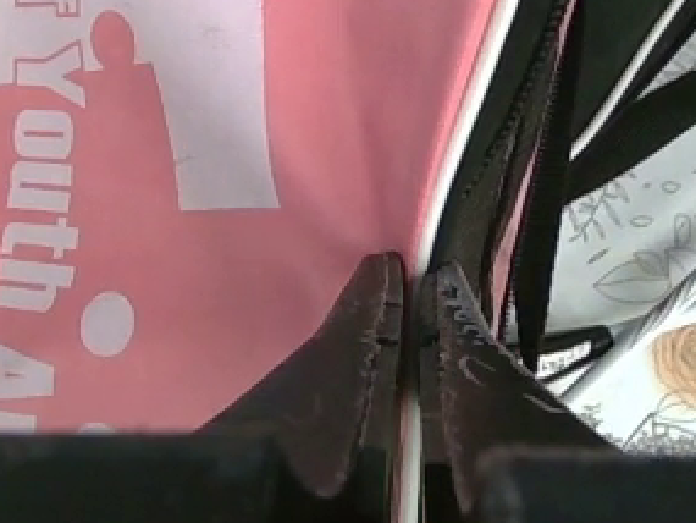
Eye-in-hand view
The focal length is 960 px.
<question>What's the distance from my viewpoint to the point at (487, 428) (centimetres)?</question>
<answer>Approximately 8 cm</answer>
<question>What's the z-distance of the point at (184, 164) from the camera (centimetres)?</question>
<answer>Approximately 17 cm</answer>
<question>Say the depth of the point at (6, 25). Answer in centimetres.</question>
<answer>Approximately 19 cm</answer>
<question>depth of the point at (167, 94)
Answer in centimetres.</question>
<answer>Approximately 17 cm</answer>
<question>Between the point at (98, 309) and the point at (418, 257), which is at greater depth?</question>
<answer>The point at (98, 309)</answer>
